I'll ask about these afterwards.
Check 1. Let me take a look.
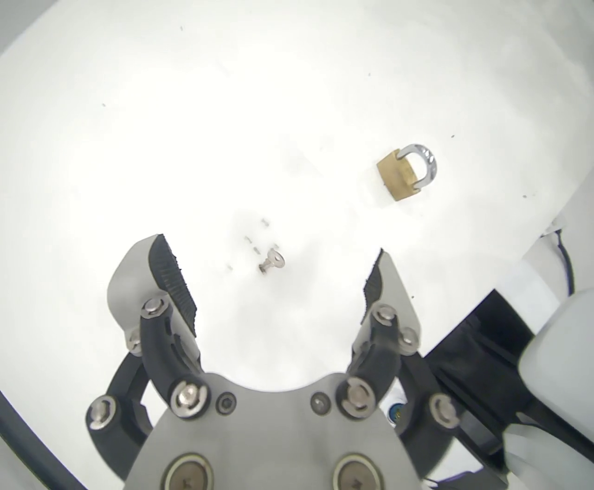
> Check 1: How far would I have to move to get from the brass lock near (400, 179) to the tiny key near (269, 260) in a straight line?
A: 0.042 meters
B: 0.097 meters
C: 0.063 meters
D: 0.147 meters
D
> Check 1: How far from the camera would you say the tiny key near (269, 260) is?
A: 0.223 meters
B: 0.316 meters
A
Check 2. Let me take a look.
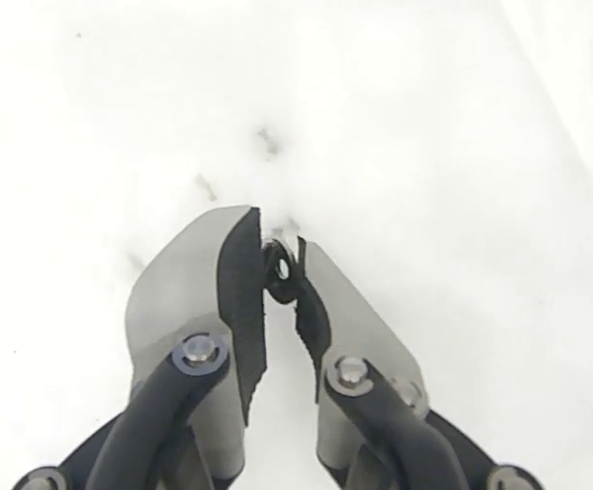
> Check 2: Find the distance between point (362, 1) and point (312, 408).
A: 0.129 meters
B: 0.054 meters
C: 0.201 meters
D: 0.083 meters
A
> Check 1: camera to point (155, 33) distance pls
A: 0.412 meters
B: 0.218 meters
B
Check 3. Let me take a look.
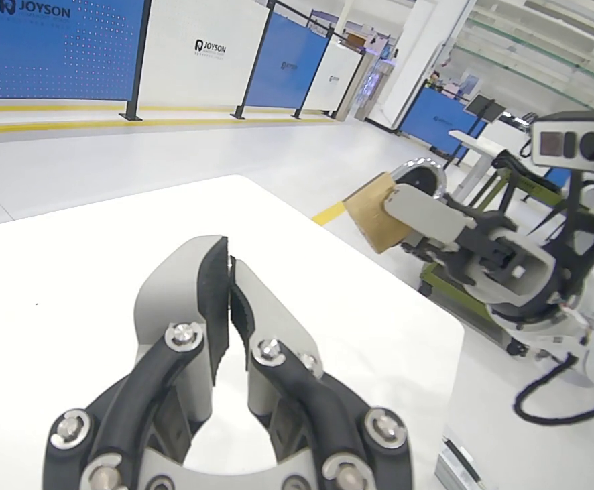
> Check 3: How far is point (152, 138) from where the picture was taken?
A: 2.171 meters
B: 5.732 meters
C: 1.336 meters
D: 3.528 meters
A
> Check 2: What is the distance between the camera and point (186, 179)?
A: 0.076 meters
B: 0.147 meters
B
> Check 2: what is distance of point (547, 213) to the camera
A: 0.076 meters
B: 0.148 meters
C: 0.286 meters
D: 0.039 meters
B
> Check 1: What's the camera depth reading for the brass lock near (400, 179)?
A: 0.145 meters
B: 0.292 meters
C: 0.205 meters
C
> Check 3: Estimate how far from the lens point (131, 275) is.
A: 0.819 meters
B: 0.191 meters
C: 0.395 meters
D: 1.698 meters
C
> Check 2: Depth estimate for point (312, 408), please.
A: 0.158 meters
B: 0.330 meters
A
